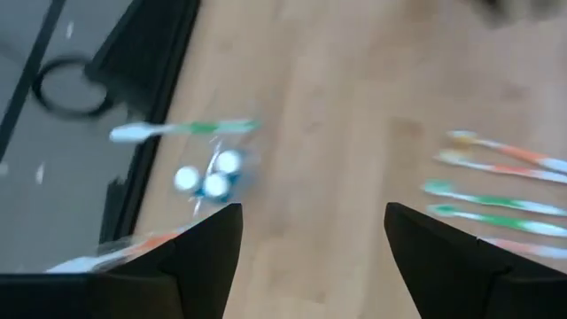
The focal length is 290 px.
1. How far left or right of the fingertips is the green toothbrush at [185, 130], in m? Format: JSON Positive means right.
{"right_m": -0.146}
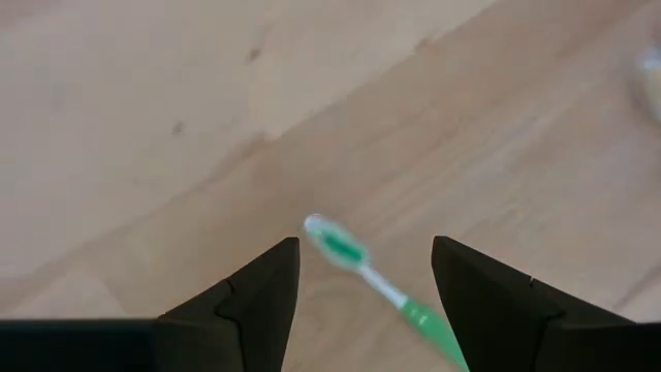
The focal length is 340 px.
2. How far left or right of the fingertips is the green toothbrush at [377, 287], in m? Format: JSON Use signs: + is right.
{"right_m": 0.012}
